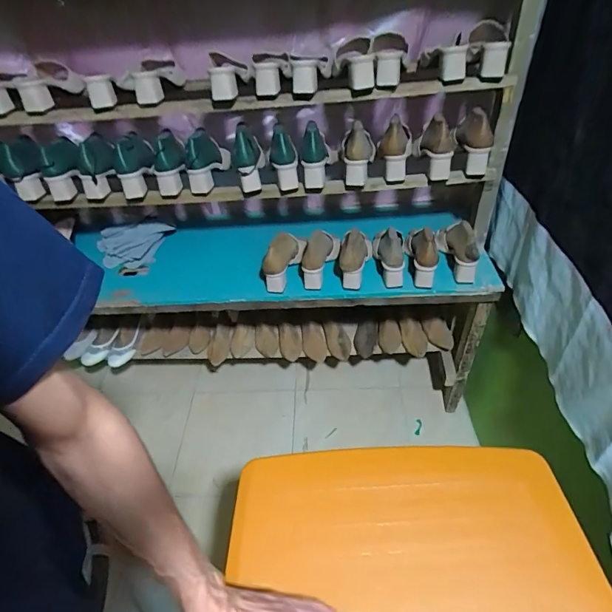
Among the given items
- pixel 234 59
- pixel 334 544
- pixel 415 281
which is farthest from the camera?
pixel 415 281

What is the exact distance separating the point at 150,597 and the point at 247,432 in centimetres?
104.7

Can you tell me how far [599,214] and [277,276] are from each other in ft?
2.295

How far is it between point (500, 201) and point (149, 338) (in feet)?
4.095

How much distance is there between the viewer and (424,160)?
109.0 centimetres

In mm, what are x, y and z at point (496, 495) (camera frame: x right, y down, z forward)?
(277, 276, 607)

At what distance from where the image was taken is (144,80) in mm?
893

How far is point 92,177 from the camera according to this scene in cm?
103.0

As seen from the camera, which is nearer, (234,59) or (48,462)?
(48,462)

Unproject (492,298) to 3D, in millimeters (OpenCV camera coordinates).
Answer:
(501, -21, 1118)

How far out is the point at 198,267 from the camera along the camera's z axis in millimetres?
1290

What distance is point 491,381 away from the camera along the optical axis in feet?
4.626

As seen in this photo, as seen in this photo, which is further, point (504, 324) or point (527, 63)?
point (504, 324)

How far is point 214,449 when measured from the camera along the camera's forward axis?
1.507 meters

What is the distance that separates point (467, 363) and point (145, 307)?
3.273 feet

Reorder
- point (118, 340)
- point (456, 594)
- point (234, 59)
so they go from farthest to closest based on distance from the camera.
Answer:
point (118, 340) → point (234, 59) → point (456, 594)

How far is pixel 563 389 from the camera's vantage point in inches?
33.44

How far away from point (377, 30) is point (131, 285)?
986 millimetres

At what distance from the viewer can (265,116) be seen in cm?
124.3

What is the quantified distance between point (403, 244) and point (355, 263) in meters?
0.249

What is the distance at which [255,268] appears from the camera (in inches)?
47.08

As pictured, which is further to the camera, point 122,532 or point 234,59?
point 234,59

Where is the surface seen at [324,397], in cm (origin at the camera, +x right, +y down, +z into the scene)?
(7.4, 35.9, 163.9)
